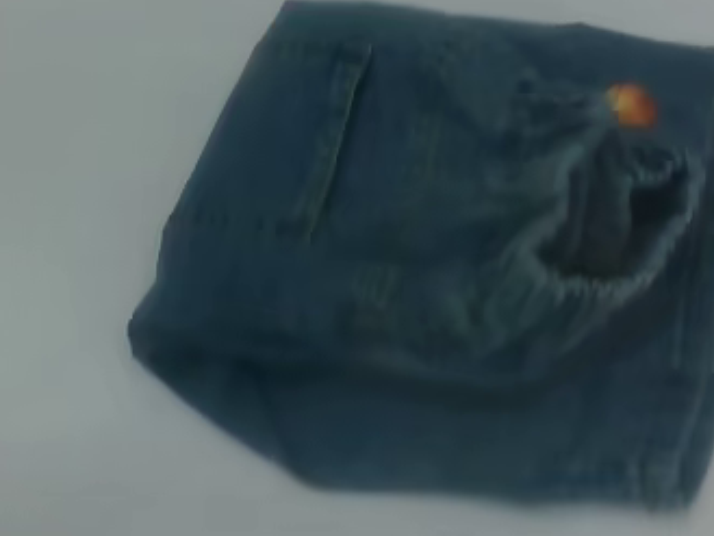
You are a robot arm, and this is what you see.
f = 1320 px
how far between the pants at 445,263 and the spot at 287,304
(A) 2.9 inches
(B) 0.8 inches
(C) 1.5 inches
A
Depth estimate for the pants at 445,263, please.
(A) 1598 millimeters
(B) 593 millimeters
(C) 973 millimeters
B
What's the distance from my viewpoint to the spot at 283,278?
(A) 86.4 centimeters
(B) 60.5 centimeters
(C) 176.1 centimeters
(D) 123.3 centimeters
B
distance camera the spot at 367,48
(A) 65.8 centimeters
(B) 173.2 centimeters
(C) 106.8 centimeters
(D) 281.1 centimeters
A
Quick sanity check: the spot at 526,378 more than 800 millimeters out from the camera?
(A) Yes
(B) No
B
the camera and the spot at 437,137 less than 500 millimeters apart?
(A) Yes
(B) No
B
